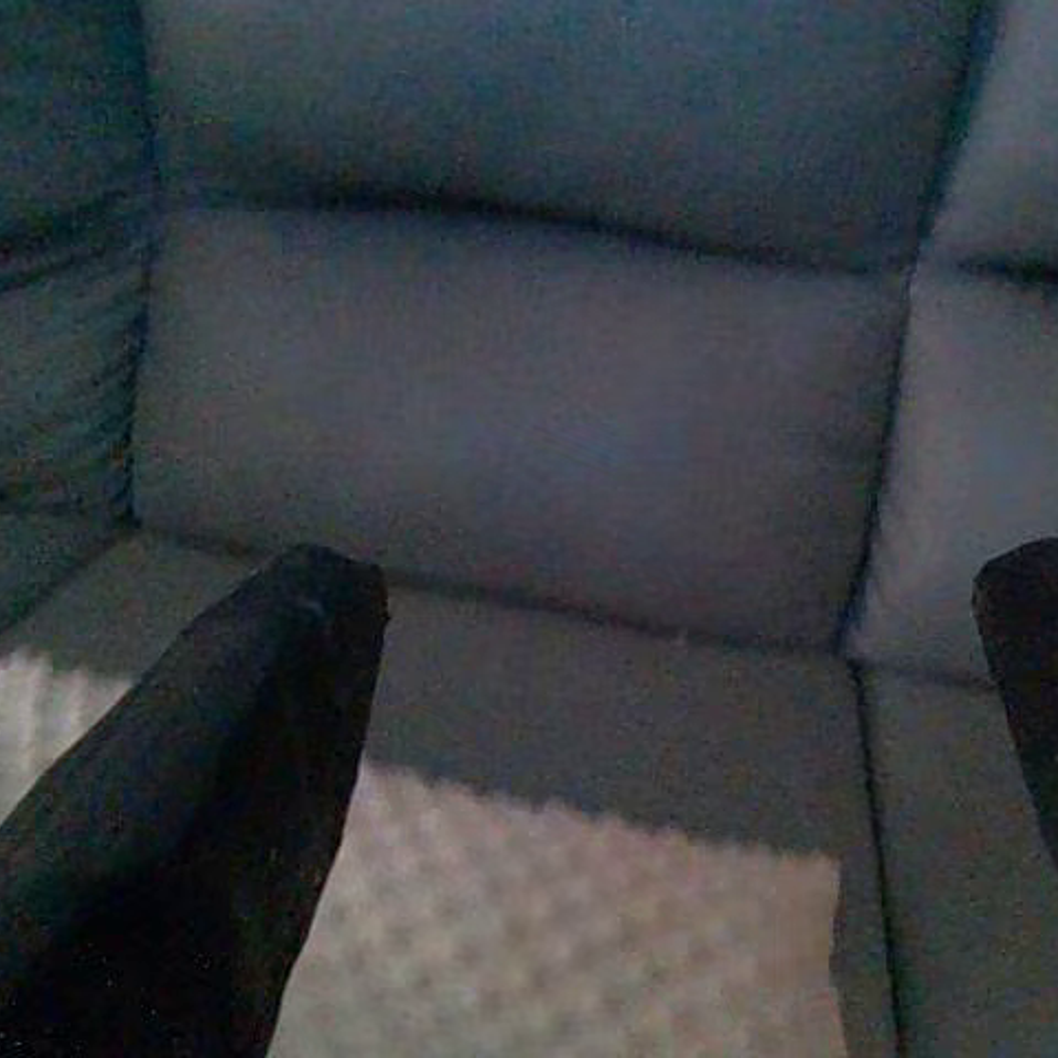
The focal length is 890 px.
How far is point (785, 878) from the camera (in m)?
0.448
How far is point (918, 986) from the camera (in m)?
0.427
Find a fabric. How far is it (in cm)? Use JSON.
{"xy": [629, 430], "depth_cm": 59.2}
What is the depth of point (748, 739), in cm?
55.7
